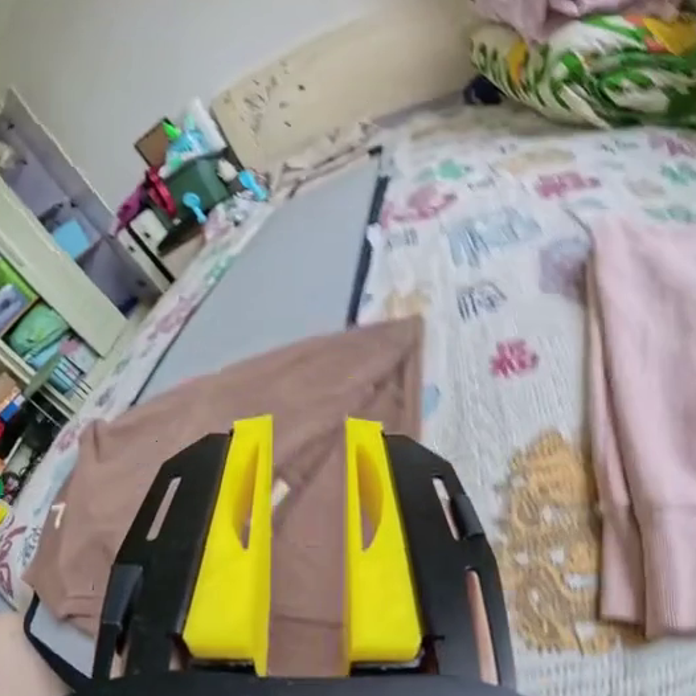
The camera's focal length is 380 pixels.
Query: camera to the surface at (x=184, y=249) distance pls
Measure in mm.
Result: Estimated at 2348mm.
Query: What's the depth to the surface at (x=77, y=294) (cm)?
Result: It's roughly 271.8cm from the lens.
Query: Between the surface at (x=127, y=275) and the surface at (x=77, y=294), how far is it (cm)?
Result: Around 67.1cm, point to point.
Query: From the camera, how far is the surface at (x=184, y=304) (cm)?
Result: I'd estimate 119.0cm.
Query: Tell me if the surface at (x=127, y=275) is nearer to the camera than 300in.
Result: Yes.
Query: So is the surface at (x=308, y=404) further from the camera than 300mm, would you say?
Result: Yes.
